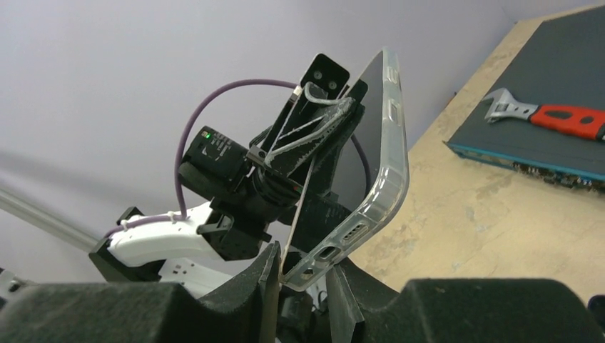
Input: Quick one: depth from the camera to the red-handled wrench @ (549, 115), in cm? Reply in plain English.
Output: The estimated depth of the red-handled wrench @ (549, 115) from the camera is 41.9cm.
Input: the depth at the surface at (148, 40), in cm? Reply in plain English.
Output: The camera is separated from the surface at (148, 40) by 63.8cm.
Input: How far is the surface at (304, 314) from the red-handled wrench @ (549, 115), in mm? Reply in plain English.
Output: In the real scene, the surface at (304, 314) and the red-handled wrench @ (549, 115) are separated by 468mm, point to point.
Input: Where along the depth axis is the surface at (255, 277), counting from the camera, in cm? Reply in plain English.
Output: The depth of the surface at (255, 277) is 9.3cm.
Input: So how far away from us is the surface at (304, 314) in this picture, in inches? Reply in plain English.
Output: Measured from the camera, the surface at (304, 314) is 20.2in away.
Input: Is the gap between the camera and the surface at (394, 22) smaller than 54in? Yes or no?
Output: Yes
